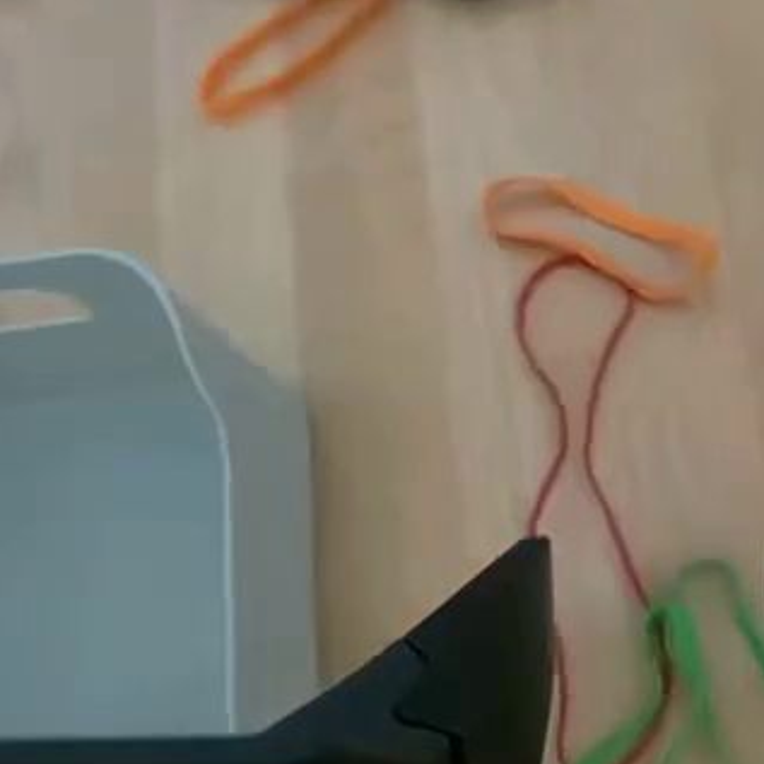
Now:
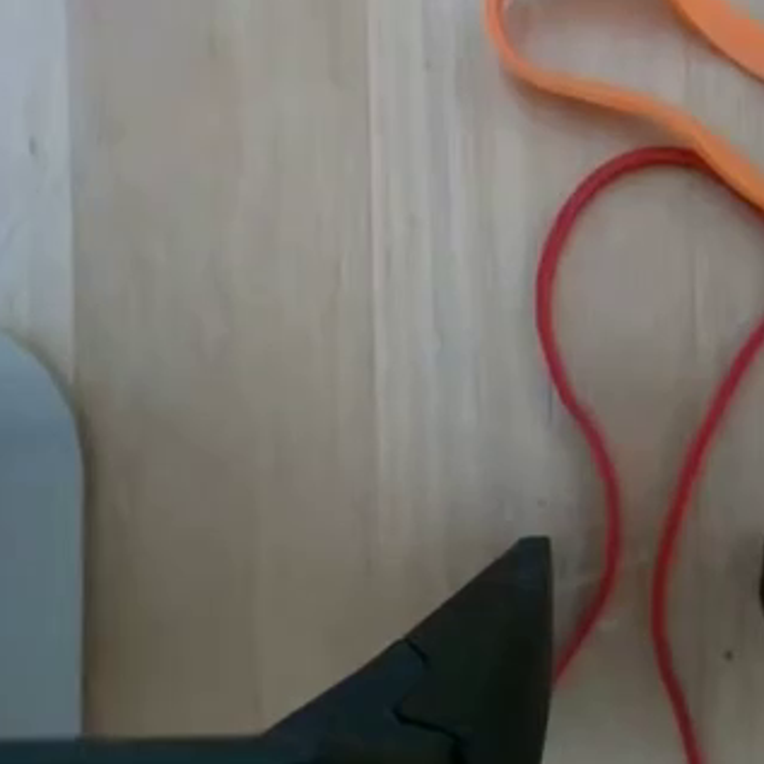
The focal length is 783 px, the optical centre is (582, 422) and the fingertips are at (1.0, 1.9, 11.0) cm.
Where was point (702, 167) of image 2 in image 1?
[583, 261]
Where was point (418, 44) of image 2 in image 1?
[453, 224]
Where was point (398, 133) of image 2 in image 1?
[451, 264]
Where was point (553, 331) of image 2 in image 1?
[526, 342]
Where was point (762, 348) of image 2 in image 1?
[622, 336]
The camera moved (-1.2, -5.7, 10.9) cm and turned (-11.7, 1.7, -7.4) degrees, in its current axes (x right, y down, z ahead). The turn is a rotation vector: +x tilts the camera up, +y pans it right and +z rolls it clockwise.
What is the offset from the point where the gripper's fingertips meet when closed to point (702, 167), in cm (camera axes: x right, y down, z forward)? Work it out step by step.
Match in image 1: (583, 261)
Lens distortion: small
Corrected for the turn = (583, 261) rotated by (11.7, -1.7, 7.4) degrees = (592, 85)
Parallax in x = 592 - 702 = -110 px
Pixels from centre = 592 - 582 = 10 px
Depth = (focal length * move right - pixels from centre * move ahead) / parallax = (783 * (-1.2) - 10 * 10.9) / (-110) = (-939.6 - 109) / (-110) = -1048.6 / (-110) = 9.5 cm
Right of the camera = (x - centre x) * depth / focal length = (702 - 582) * 9.5 / 783 = 1.5 cm
Down from the camera = (y - centre y) * depth / focal length = (167 - 422) * 9.5 / 783 = -3.1 cm
From the fingertips = (right, down, depth) - fingertips = (1.5, -3.1, 9.5) - (1.0, 1.9, 11.0) = (0.5, -5.0, -1.5) cm
Is that point where the fingertips would close? no
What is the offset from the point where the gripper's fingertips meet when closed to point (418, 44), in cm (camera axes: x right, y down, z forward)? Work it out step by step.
Match in image 1: (453, 224)
Lens distortion: small, but the shift is too small to rely on once the turn is undone
Depth: about 9.8 cm
Right of the camera = (x - centre x) * depth / focal length = (418 - 582) * 9.8 / 783 = -2.1 cm
Down from the camera = (y - centre y) * depth / focal length = (44 - 422) * 9.8 / 783 = -4.7 cm
From the fingertips = (right, down, depth) - fingertips = (-2.1, -4.7, 9.8) - (1.0, 1.9, 11.0) = (-3.1, -6.6, -1.2) cm
Is that point where the fingertips would close? no
